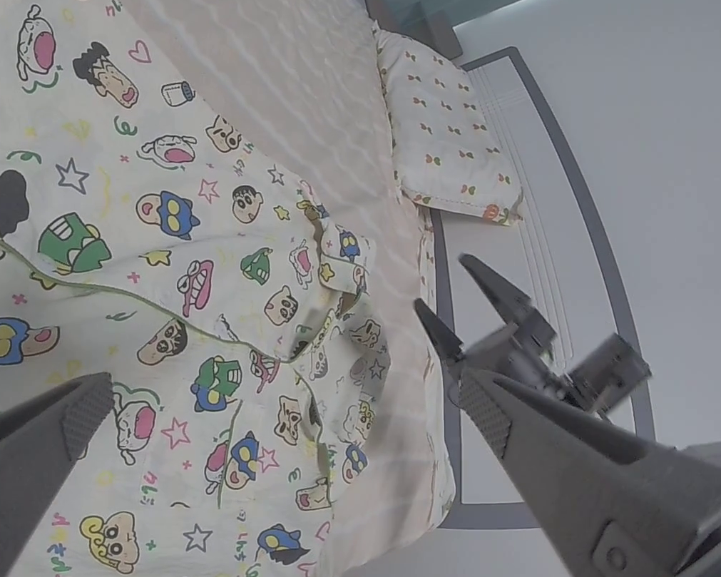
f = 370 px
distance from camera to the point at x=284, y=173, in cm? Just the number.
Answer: 41.0
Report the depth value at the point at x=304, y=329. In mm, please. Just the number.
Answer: 409
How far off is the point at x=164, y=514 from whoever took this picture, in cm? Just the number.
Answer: 23.5
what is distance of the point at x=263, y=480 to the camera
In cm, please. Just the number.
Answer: 32.7
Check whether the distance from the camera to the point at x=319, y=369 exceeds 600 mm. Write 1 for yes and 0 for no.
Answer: 0
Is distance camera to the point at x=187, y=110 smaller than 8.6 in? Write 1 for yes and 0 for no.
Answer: 0
